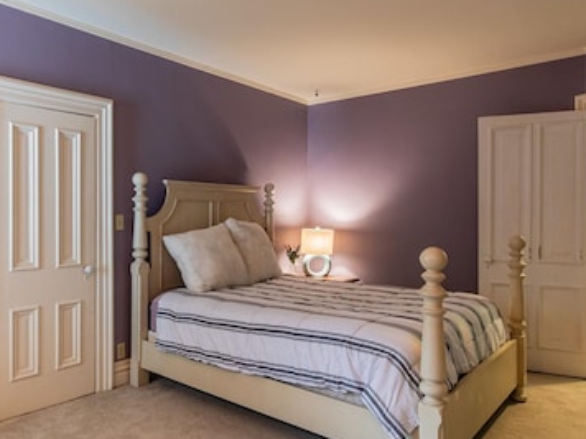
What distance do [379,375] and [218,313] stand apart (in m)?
1.03

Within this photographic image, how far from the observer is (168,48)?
11.3 ft

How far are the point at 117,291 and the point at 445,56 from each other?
9.99 feet

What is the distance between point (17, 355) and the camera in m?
2.60

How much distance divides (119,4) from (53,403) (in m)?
2.46

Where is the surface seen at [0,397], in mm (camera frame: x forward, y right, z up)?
(2520, -1661, -1011)

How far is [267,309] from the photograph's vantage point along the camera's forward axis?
2.62 m

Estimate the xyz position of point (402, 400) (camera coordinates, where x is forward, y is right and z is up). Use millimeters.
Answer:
(2067, 439, -751)

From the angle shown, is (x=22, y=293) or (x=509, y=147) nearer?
(x=22, y=293)

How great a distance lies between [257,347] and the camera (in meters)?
2.52

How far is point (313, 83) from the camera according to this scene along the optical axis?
4.49m

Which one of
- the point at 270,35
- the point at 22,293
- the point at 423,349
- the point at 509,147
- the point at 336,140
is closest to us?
the point at 423,349

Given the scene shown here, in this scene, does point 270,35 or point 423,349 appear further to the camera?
point 270,35

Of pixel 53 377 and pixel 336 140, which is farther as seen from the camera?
pixel 336 140

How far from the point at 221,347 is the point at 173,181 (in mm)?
1354

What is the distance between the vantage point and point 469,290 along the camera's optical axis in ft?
14.0

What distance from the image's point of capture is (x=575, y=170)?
373 centimetres

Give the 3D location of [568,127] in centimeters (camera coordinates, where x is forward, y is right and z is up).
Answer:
(375, 196, 67)

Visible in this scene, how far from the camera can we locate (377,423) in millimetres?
2182

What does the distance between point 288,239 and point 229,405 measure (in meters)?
2.13

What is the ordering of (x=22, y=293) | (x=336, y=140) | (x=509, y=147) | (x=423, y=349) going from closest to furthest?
(x=423, y=349)
(x=22, y=293)
(x=509, y=147)
(x=336, y=140)

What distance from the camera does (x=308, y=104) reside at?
512 cm

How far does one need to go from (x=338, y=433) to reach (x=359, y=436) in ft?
0.35
